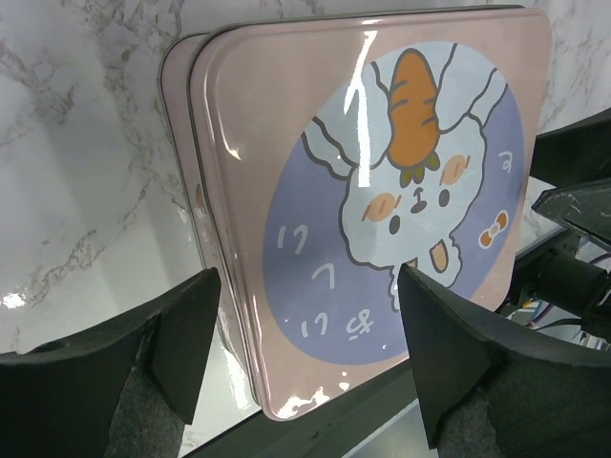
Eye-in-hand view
the spot at pixel <346, 388> or the spot at pixel <104, 426> farther away = The spot at pixel <346, 388>.
depth of the spot at pixel <560, 79> = 0.346 m.
the spot at pixel <77, 103> depth value = 0.141 m.
the spot at pixel <412, 157> depth from viewpoint = 0.166 m.
deeper object, the spot at pixel <187, 414> vs the spot at pixel <485, 341> = The spot at pixel <187, 414>.
